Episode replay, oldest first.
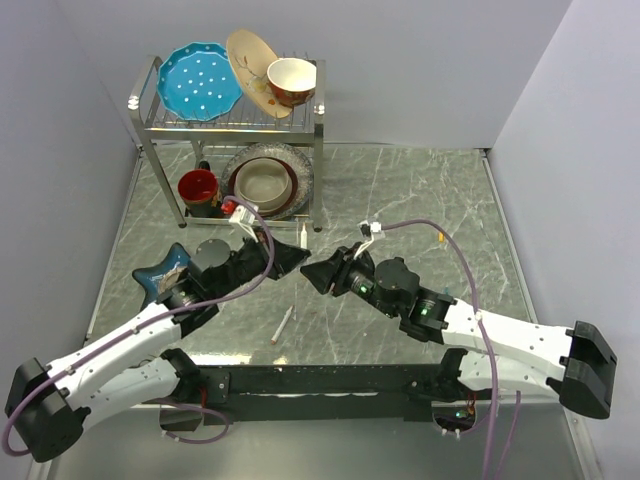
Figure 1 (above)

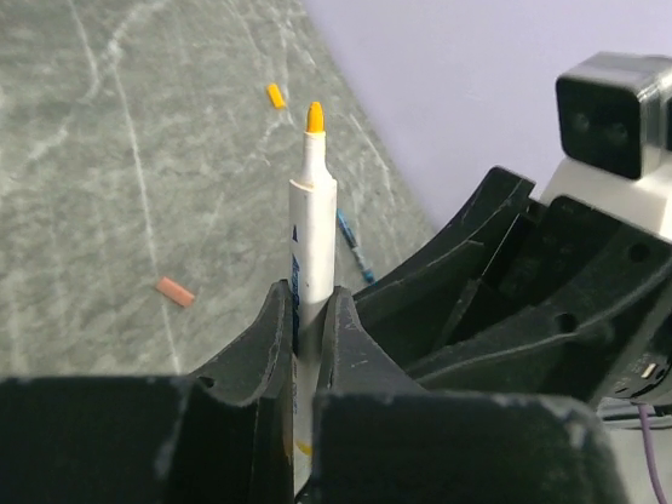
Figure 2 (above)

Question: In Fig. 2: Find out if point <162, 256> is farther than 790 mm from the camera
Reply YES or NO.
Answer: NO

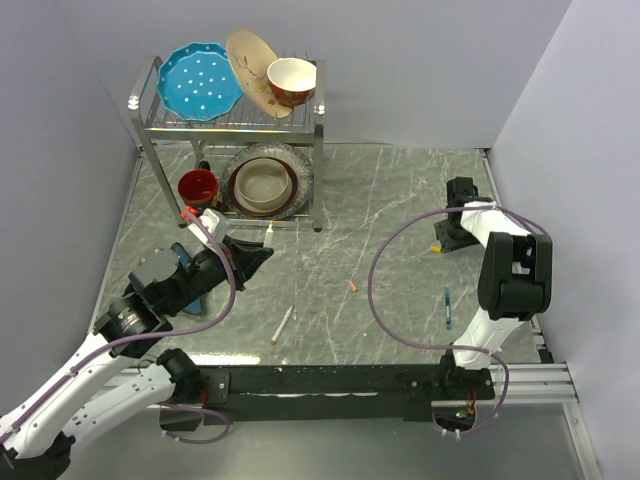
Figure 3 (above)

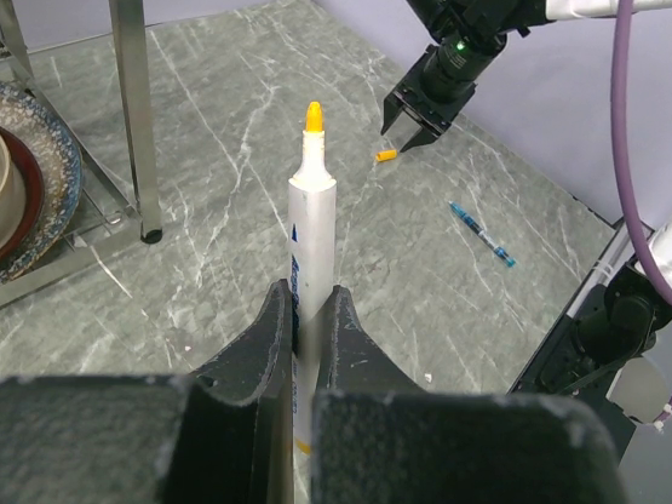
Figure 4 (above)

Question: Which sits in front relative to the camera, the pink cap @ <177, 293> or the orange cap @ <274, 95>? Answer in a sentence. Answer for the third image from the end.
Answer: In the depth comparison of the pink cap @ <177, 293> and the orange cap @ <274, 95>, the closer one is the pink cap.

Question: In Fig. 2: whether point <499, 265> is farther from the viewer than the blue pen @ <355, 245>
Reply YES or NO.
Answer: NO

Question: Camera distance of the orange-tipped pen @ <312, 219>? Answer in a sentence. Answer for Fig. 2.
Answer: Looking through the camera, the orange-tipped pen @ <312, 219> is about 121 mm away.

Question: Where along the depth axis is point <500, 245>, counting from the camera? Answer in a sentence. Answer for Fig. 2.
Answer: The distance between the lens and point <500, 245> is 201 mm.

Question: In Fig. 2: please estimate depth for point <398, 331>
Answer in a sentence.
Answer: The image puts point <398, 331> at a depth of 194 mm.

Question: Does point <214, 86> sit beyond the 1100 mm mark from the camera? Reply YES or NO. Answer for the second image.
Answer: NO

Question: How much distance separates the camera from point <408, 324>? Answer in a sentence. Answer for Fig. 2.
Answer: The depth of point <408, 324> is 195 mm.

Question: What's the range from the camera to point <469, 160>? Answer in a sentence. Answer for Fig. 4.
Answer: Point <469, 160> is at a depth of 724 mm.

